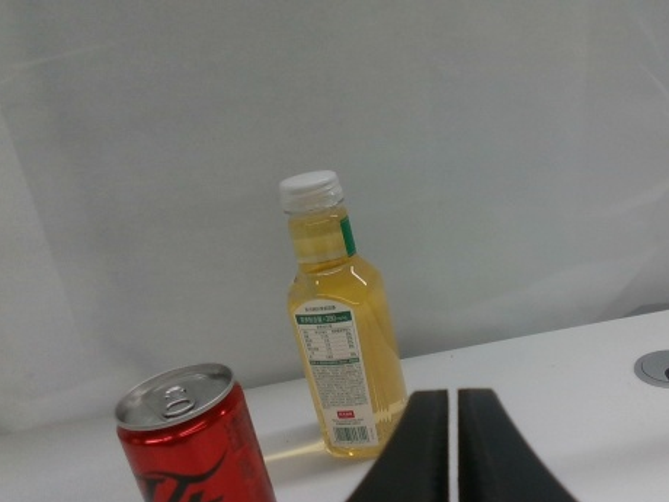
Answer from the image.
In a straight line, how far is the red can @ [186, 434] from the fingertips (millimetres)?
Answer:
226
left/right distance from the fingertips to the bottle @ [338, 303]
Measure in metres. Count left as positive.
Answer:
0.068
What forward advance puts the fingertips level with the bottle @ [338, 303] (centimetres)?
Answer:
29.5
